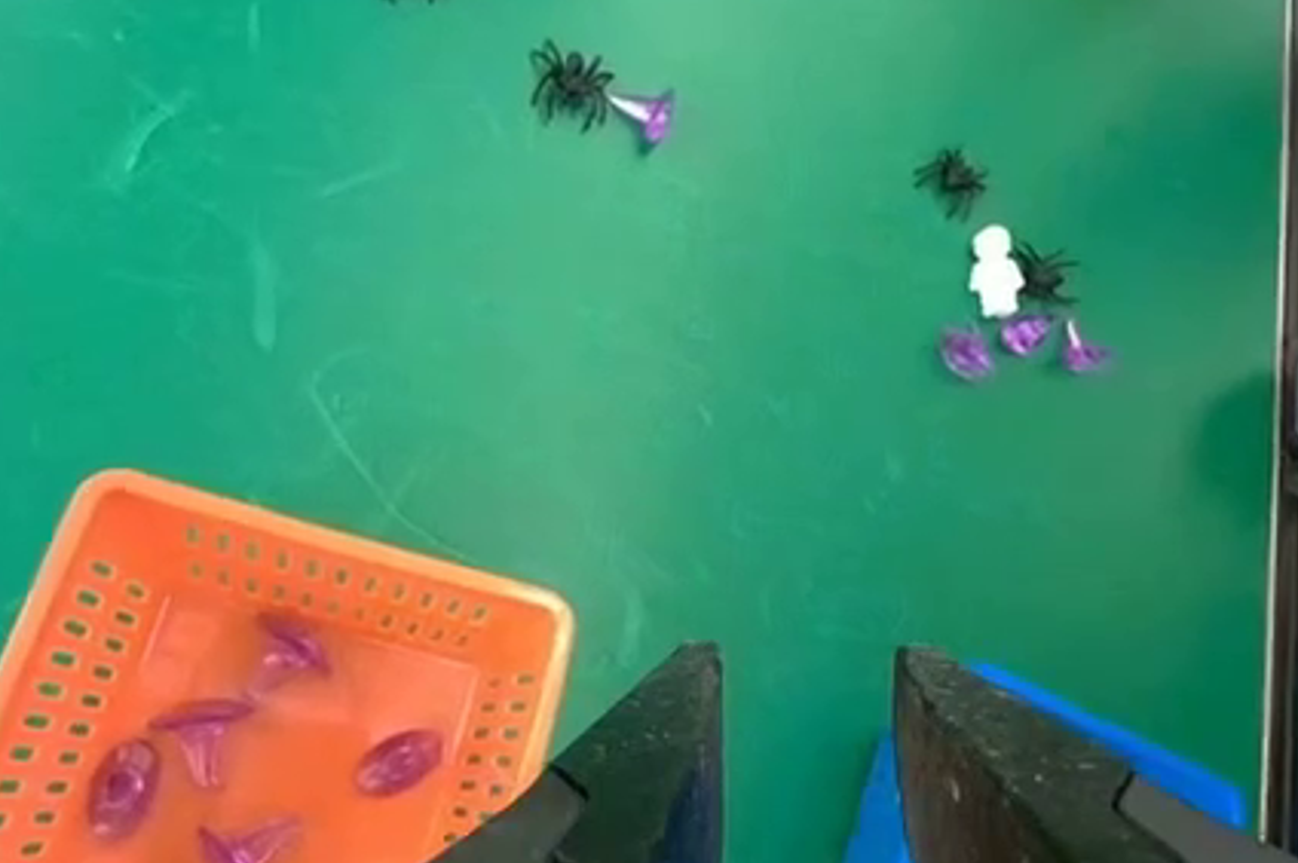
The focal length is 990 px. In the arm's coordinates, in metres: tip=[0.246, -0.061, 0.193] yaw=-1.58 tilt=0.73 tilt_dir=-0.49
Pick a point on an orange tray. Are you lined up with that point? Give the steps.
Orange tray: pixel (71, 781)
Where the gripper would land if lowered straight down: (499, 756)
Offset right in the image ~ -0.103 m
Offset up in the image ~ -0.009 m
Image right, in the arm's axes = (cos(yaw), sin(yaw)) = (cos(-1.58), sin(-1.58)) = (-0.009, -1.000)
Image up, in the arm's axes = (-sin(yaw), cos(yaw)) = (1.000, -0.009)
Move = offset right * image right + offset up * image up = -0.103 * (-0.009, -1.000) + (-0.009) * (1.000, -0.009) = (-0.008, 0.103) m
Goal = tip + move = (0.246, -0.061) + (-0.008, 0.103) = (0.238, 0.042) m
Length of the move = sqrt((-0.008)**2 + 0.103**2) = 0.103 m
Lined up (within 0.02 m)? 0.103 >= 0.02, so no
